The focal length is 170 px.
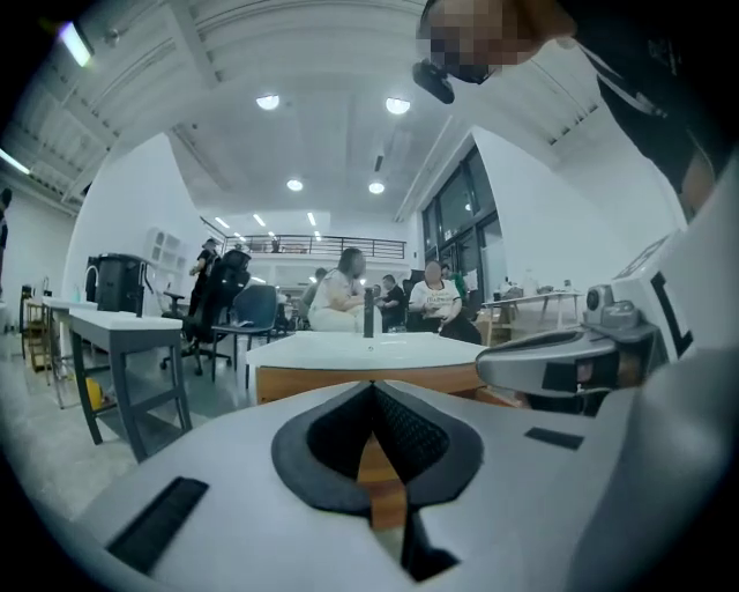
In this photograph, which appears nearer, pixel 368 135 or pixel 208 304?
pixel 208 304

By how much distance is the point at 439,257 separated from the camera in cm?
482.3

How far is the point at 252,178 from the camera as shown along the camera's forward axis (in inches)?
157.55

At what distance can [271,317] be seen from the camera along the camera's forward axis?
4.404 feet

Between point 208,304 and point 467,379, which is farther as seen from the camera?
point 208,304

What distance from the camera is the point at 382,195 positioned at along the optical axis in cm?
546.7

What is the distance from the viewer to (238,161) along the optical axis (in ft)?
10.735

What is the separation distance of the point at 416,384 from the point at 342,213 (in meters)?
6.600

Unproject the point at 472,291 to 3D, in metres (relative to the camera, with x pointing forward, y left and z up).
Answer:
(3.543, -2.282, 0.045)

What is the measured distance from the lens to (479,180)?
3.136 meters

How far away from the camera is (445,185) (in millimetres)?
4321

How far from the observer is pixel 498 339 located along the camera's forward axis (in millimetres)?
2076

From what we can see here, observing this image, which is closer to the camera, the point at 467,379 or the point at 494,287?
the point at 467,379

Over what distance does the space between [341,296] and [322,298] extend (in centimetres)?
15.4

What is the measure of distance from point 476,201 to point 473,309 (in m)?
2.452

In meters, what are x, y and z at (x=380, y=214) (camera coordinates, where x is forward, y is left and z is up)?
(6.266, -0.387, 3.030)

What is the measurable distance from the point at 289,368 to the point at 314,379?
58 mm

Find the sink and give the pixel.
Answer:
[371, 346]
